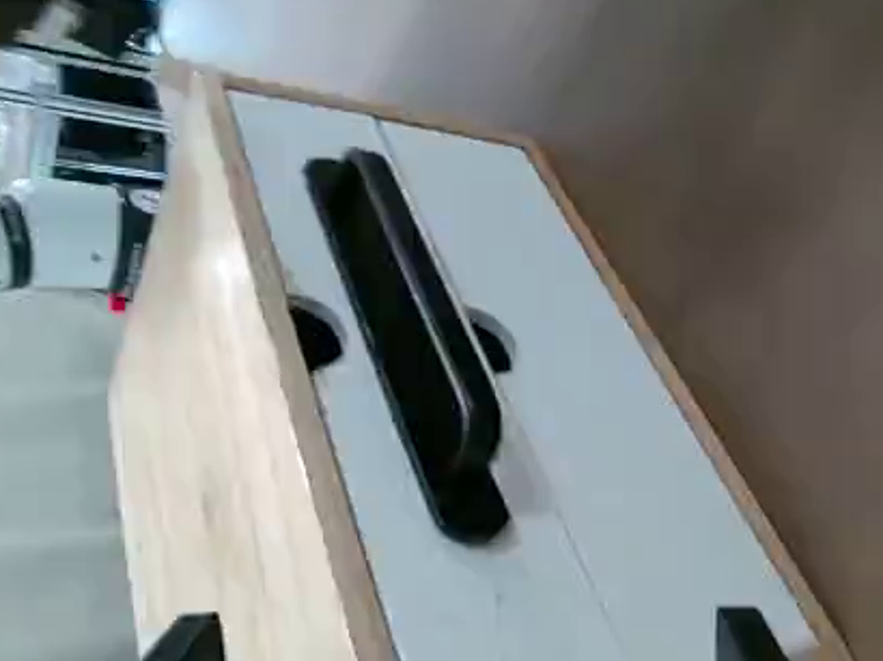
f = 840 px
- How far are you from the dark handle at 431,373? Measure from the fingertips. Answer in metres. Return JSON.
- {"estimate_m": 0.157}
